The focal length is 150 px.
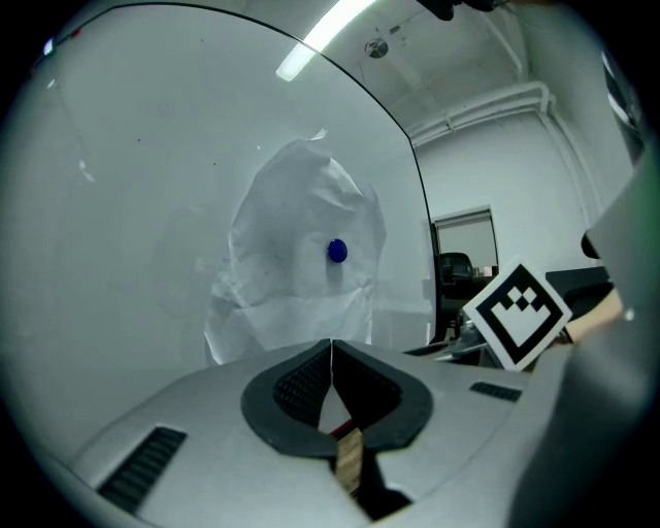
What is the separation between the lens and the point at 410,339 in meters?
0.338

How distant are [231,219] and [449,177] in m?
2.623

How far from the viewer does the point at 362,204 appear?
23.5 centimetres

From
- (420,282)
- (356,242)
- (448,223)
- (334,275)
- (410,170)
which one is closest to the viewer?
(334,275)

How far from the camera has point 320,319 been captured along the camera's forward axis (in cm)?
16.8

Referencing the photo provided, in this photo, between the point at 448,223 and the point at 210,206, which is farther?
the point at 448,223

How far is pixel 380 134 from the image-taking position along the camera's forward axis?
1.139 feet

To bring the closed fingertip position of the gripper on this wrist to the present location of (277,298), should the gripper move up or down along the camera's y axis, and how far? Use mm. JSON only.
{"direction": "up", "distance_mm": 21}

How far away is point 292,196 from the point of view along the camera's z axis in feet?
0.519

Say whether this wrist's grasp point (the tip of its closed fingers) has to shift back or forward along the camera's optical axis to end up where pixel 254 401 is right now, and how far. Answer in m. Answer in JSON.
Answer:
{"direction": "back", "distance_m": 0.067}

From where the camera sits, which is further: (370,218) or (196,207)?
(370,218)

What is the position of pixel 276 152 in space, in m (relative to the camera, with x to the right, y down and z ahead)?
(-0.061, -0.129, 0.152)

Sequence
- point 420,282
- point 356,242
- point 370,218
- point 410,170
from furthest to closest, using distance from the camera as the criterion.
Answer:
point 410,170
point 420,282
point 370,218
point 356,242

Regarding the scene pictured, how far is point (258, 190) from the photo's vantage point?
0.446 feet

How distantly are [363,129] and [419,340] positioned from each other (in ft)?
1.850

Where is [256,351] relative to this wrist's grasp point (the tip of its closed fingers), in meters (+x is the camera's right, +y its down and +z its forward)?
(-0.073, 0.025, 0.011)

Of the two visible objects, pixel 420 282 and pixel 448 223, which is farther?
pixel 448 223

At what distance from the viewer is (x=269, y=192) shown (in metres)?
0.143

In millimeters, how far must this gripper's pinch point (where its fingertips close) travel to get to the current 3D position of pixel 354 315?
99

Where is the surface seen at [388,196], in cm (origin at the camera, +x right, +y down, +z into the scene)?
(12.8, -14.8, 31.4)

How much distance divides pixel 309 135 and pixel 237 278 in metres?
0.214

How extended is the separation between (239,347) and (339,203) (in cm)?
19.9

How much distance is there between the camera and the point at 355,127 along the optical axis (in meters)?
0.268

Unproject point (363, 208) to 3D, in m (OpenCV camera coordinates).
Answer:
(0.054, -0.087, 0.236)

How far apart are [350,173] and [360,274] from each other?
16.4 cm

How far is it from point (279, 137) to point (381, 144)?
30.8 centimetres

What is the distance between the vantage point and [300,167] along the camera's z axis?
0.548ft
